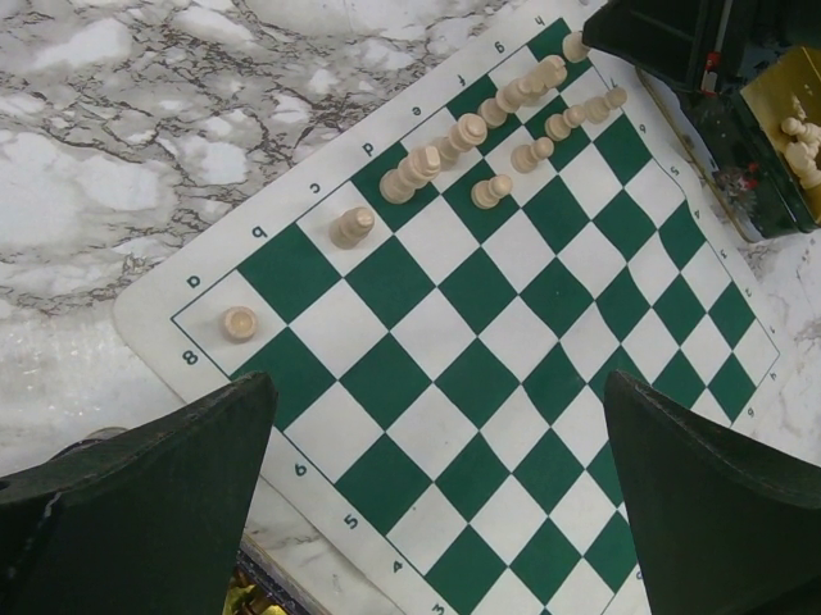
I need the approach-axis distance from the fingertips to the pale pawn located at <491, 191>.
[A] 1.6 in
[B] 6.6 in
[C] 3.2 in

B

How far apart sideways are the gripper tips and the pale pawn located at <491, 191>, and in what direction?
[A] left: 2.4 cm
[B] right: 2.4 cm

B

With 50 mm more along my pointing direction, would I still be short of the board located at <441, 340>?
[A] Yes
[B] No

A

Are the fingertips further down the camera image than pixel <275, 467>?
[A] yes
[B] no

B

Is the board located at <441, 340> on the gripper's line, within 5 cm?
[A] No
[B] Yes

A

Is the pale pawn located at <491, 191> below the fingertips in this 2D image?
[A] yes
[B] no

B

